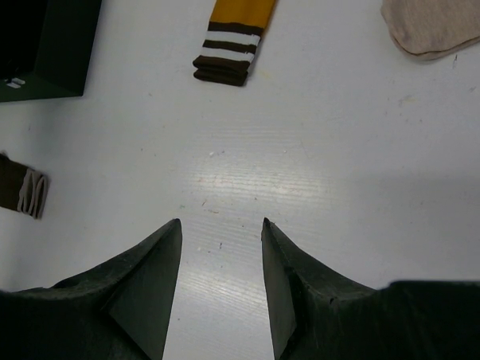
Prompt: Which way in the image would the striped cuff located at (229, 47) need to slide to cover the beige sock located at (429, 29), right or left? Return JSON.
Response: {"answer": "right"}

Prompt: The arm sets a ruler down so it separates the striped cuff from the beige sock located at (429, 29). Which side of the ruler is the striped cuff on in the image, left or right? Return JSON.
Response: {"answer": "left"}

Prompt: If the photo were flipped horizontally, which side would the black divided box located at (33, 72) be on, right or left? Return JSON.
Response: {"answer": "right"}

